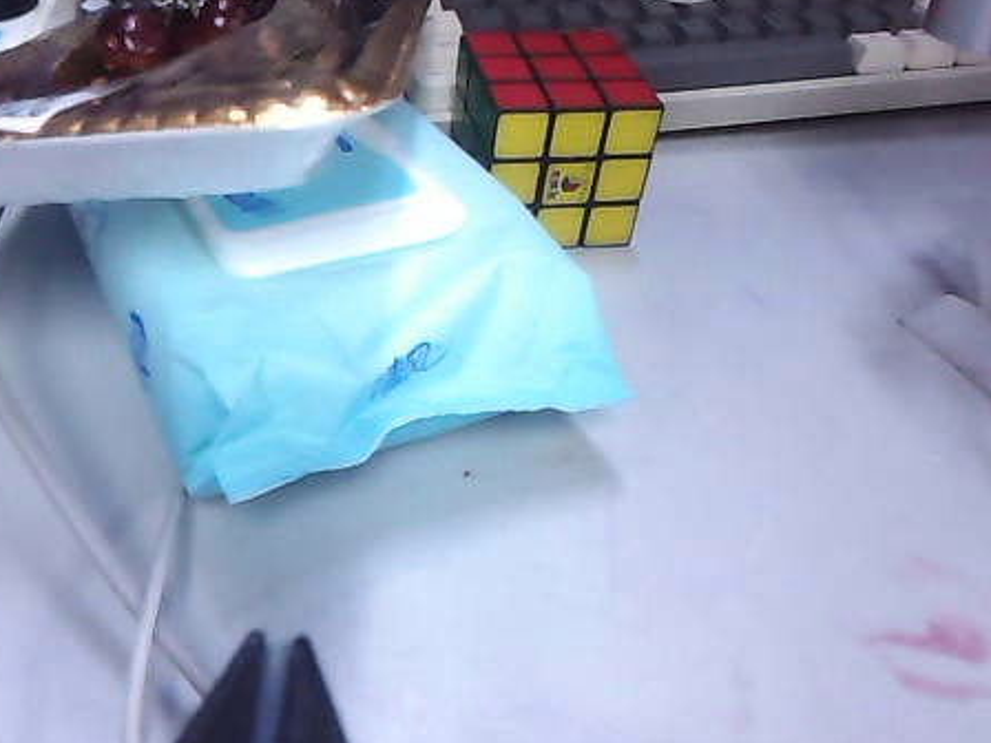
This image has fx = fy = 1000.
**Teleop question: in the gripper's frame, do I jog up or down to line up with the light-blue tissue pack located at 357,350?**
down

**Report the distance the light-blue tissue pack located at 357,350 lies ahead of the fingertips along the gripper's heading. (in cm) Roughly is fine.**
14

